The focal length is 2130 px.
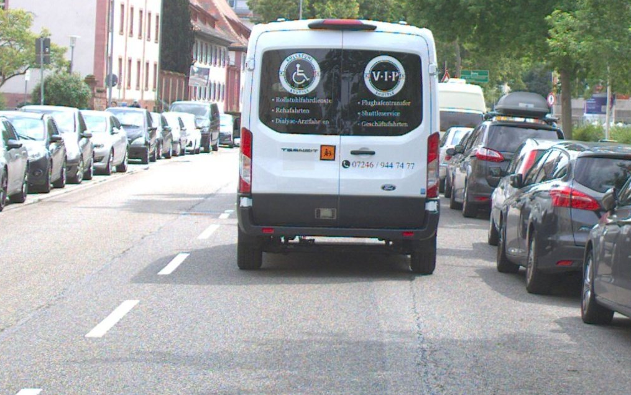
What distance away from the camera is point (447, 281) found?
67.7 feet

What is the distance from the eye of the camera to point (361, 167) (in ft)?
65.8

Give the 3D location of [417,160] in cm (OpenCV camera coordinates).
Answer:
(96, -34, 2004)

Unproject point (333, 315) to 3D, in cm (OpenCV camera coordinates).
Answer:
(14, 91, 1675)

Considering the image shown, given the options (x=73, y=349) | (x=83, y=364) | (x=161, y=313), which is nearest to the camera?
(x=83, y=364)

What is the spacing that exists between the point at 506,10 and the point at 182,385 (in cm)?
5570

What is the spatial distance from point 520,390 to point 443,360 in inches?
49.8

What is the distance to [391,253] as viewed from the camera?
69.1ft

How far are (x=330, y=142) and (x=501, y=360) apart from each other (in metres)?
6.41

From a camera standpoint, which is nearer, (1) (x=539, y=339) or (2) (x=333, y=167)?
(1) (x=539, y=339)

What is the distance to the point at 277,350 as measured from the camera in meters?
14.2

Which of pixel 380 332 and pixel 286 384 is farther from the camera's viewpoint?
pixel 380 332

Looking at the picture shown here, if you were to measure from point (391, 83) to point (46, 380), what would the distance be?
818 cm

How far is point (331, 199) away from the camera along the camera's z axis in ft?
65.6

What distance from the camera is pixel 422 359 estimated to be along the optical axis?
13.7 metres

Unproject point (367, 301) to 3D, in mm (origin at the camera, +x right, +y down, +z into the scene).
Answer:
(439, 871, 18003)

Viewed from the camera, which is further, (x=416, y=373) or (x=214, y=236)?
(x=214, y=236)

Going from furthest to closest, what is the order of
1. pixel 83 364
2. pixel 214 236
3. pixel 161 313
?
pixel 214 236 → pixel 161 313 → pixel 83 364

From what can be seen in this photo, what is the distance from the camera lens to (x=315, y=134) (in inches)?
789

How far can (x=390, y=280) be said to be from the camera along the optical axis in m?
20.3

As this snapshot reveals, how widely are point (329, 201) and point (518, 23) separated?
47486 mm

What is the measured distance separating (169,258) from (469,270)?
328 centimetres

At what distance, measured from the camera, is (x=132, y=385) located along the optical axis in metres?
12.2
